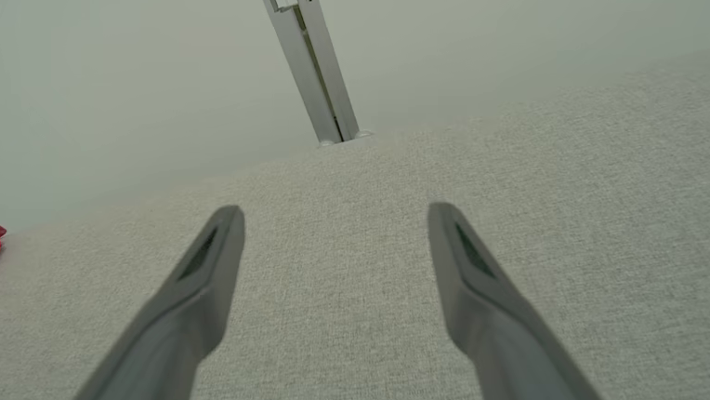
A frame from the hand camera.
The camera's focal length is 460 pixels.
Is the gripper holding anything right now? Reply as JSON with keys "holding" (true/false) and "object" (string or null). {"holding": false, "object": null}
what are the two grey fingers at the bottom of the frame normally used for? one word Gripping
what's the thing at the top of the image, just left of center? a grey metal post
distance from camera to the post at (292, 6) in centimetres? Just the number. 67.8
